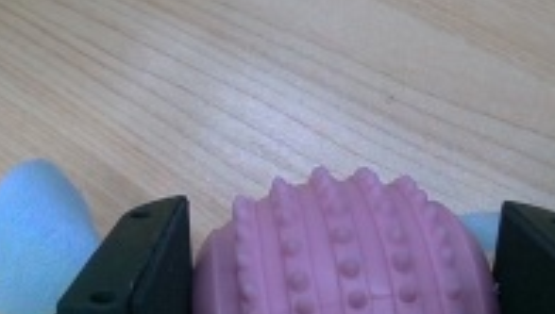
I want to know how far point x=327, y=38 is from the camera. Measure in centimetres. Digits only.
17.2

What depth does the camera see point x=505, y=137 at in centimetres? Digits only.
15.8

Calculate the distance from point x=120, y=284 to point x=511, y=74. Measure in centimetres. Digits only.
12.9

What's the distance to point x=145, y=66 from the camera position in centimetres? Digits only.
17.0

Compare the depth of point x=176, y=89 and point x=120, y=284. Which is farther?
point x=176, y=89

